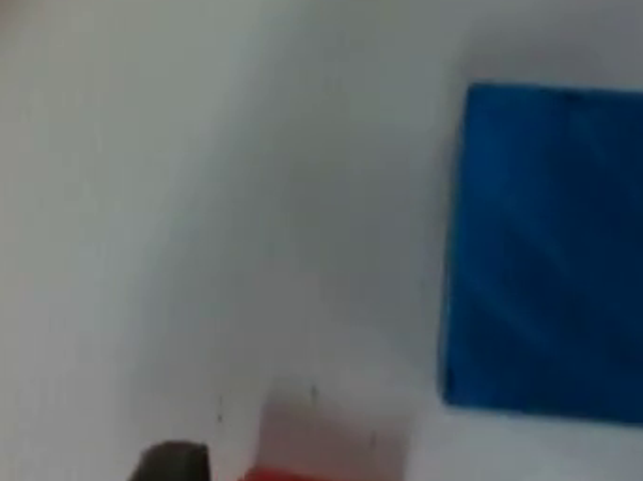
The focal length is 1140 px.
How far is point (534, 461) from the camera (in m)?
0.215
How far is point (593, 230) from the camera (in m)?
0.171
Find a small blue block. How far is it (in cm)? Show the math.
Location: (625, 243)
Endpoints: (613, 419), (633, 94)
Size in the image = sqrt((633 - 613)^2 + (419 - 94)^2) = 326 px
Real size: about 4.9 cm
Distance = focal length * real size / size in the image = 1140 * 4.9 / 326 = 17.1 cm
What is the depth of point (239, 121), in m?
0.229
